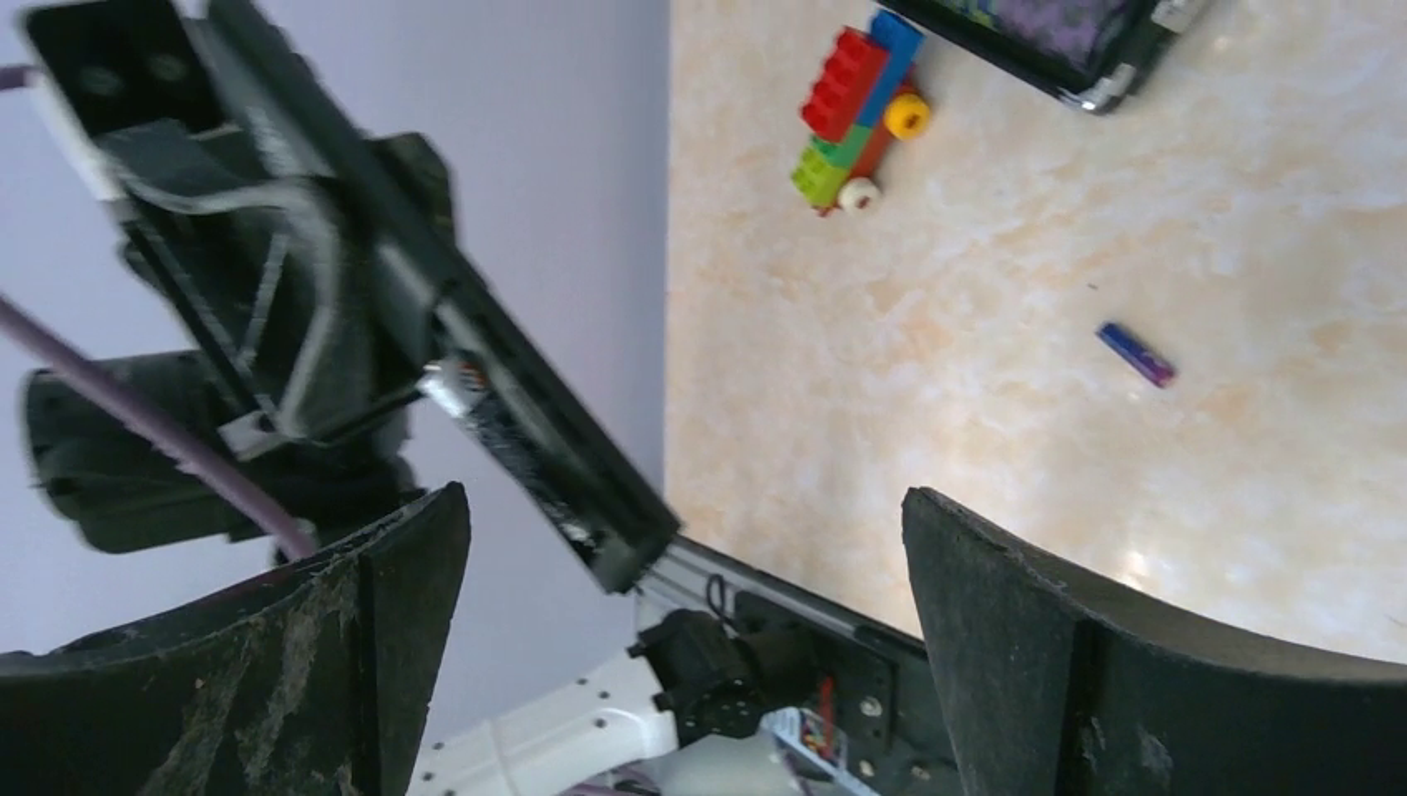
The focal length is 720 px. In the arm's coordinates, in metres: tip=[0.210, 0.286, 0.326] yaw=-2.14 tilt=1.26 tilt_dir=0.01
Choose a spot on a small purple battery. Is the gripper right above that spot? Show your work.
Small purple battery: pixel (1145, 360)
Going straight down, the gripper lands at: (684, 501)
Error right in the picture ≈ -0.061 m (measured in the arm's xy plane; from this camera angle, the point appears right of the landing spot)
Error up in the picture ≈ 0.053 m
Picture right, in the arm's axes = (cos(yaw), sin(yaw)) = (cos(-2.14), sin(-2.14)) = (-0.539, -0.842)
Picture up, in the arm's axes = (-sin(yaw), cos(yaw)) = (0.842, -0.539)
Move = error right * picture right + error up * picture up = -0.061 * (-0.539, -0.842) + 0.053 * (0.842, -0.539) = (0.078, 0.023) m
Target = tip + move = (0.210, 0.286) + (0.078, 0.023) = (0.288, 0.309) m
Distance to move = sqrt(0.078^2 + 0.023^2) = 0.081 m
Lined up (within 0.02 m)? 0.081 >= 0.02, so no
